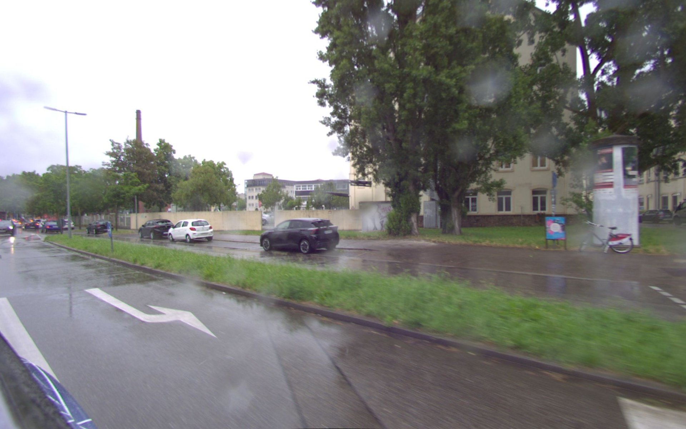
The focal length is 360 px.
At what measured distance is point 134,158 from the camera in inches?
1934

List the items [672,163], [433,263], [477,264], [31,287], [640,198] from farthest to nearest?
[672,163] > [640,198] > [433,263] > [477,264] > [31,287]

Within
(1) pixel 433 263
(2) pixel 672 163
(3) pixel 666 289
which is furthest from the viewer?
(2) pixel 672 163

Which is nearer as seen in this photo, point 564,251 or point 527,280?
point 564,251

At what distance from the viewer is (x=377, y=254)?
14.1m

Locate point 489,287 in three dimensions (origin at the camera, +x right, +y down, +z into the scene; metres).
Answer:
(13.52, 6.42, 31.83)

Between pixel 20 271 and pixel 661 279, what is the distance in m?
17.4

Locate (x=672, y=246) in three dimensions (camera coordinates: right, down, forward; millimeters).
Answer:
(12230, 1161, 13025)

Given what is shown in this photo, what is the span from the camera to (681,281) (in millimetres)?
8077

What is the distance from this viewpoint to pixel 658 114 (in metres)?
20.2

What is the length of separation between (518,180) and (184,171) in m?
51.9

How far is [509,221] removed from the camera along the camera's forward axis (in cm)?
3176

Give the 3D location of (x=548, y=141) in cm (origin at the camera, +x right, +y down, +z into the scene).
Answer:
(1372, -452, 2319)

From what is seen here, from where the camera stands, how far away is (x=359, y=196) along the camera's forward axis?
196 feet

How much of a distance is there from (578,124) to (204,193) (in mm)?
33050

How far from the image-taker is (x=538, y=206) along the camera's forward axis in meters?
31.7

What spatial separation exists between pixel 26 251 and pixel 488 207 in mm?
32706

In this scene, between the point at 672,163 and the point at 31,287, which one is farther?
the point at 672,163

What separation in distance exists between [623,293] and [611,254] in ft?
4.58

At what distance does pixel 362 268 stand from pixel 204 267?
919 inches

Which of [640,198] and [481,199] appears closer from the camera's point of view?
[640,198]

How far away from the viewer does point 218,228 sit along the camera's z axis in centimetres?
3442

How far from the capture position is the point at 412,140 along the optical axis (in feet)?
56.3
